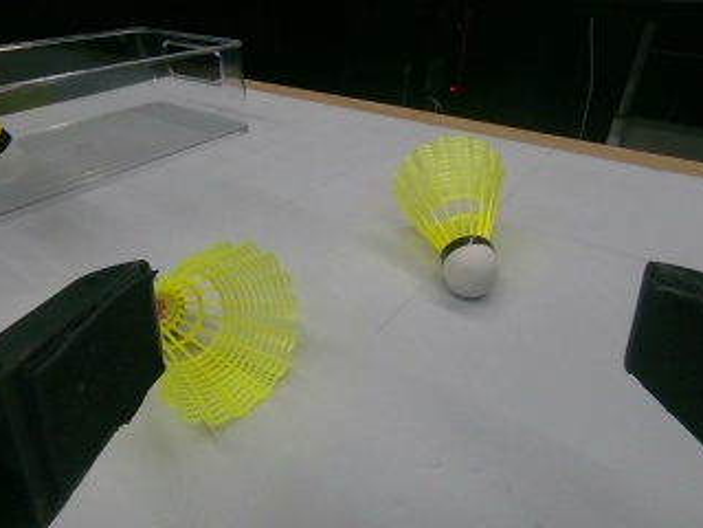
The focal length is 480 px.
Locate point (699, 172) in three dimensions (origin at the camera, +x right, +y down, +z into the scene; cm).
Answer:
(28.0, -7.3, 38.1)

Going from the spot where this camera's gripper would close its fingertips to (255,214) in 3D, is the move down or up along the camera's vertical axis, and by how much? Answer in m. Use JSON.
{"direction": "up", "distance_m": 0.039}

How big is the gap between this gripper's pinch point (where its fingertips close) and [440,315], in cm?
12.2

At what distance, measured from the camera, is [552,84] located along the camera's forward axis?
152.2 cm

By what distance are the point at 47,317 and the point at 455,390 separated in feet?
0.511

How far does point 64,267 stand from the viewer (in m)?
0.261

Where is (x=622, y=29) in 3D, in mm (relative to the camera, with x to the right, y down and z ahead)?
(769, -664, 1342)

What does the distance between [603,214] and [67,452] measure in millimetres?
330

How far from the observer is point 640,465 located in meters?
0.162

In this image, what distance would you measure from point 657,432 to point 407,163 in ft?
0.546

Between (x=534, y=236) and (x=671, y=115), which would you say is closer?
(x=534, y=236)

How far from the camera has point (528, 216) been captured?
31.2cm

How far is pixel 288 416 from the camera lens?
0.179 meters

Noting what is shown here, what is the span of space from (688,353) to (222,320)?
0.167 m

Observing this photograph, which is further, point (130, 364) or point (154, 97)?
point (154, 97)

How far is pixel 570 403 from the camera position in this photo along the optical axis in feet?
0.606

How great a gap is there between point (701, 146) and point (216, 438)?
1.580 meters

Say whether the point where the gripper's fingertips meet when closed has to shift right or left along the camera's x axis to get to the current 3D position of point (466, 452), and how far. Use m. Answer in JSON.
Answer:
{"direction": "right", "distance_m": 0.031}

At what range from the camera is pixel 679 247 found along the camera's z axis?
0.921ft

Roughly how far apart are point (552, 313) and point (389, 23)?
156.5cm

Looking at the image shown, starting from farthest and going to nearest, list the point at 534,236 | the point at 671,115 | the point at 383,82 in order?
the point at 383,82 → the point at 671,115 → the point at 534,236

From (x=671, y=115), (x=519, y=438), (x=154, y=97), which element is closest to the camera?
(x=519, y=438)

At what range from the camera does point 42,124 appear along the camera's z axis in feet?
0.990

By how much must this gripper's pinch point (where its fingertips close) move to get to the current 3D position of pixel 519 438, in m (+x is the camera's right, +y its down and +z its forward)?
(0.051, 0.056, 0.059)

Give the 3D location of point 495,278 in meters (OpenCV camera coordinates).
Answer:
(0.069, 0.007, 0.230)

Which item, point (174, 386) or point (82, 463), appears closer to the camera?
point (82, 463)

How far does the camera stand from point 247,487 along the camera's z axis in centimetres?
15.6
